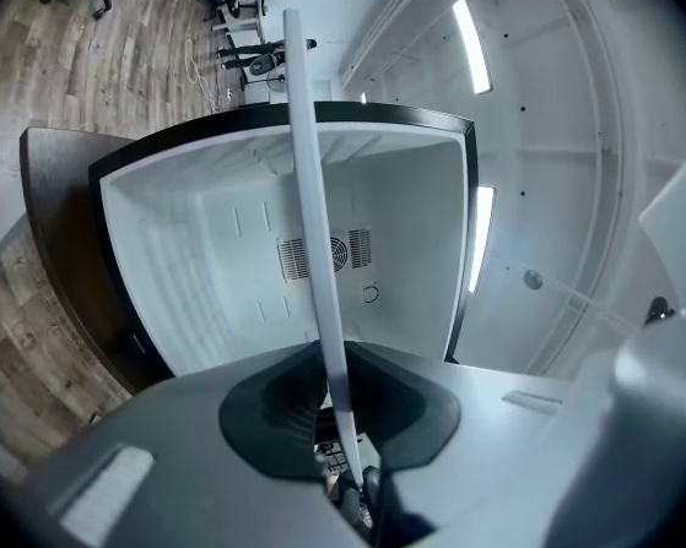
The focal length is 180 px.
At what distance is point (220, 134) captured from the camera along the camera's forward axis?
106 mm

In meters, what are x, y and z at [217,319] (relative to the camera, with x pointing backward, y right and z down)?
(-0.312, -0.239, 0.092)

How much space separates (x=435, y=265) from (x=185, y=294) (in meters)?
0.39

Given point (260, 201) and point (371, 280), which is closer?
point (260, 201)

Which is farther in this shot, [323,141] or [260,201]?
[260,201]

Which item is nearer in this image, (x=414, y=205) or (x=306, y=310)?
(x=414, y=205)

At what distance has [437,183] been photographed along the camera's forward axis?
21.6 centimetres

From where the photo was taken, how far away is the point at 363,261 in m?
0.41

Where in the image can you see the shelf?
[307,189]

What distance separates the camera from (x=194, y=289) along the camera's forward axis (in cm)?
25.4

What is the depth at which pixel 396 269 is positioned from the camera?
36.7cm

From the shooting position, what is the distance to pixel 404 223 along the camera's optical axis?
12.16 inches

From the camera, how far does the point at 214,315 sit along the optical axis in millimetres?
301

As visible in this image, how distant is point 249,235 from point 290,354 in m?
0.29

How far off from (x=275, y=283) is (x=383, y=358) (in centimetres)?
32.2

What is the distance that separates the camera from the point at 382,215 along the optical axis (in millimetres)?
360

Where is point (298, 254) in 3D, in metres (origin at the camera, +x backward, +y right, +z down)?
(-0.358, -0.088, -0.039)

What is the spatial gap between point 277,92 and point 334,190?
484.7 centimetres
